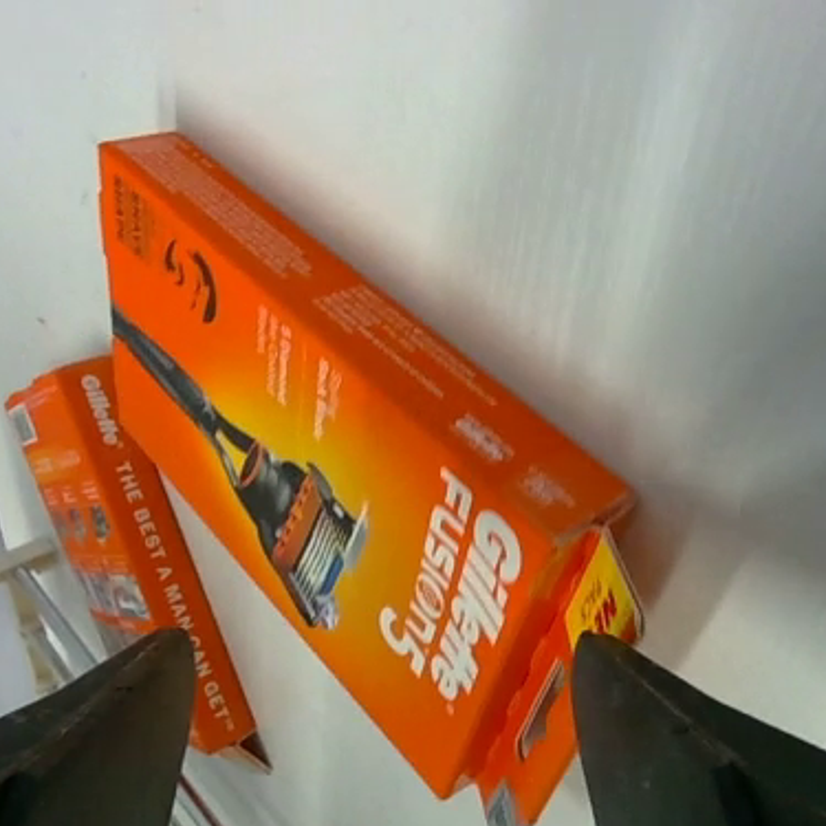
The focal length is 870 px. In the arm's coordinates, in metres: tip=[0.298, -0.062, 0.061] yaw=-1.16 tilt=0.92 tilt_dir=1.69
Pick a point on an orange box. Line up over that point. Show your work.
Orange box: pixel (296, 406)
Going straight down, the gripper lands at: (501, 561)
Offset right in the image ≈ -0.067 m
Offset up in the image ≈ 0.005 m
Image right, in the arm's axes = (cos(yaw), sin(yaw)) = (cos(-1.16), sin(-1.16)) = (0.399, -0.917)
Image up, in the arm's axes = (-sin(yaw), cos(yaw)) = (0.917, 0.399)
Move = offset right × image right + offset up × image up = -0.067 × (0.399, -0.917) + 0.005 × (0.917, 0.399) = (-0.022, 0.063) m
Target = tip + move = (0.298, -0.062) + (-0.022, 0.063) = (0.276, 0.001) m
Length of the move = √((-0.022)² + 0.063²) = 0.067 m
Lined up before moving (within 0.02 m)? 0.067 ≥ 0.02, so no
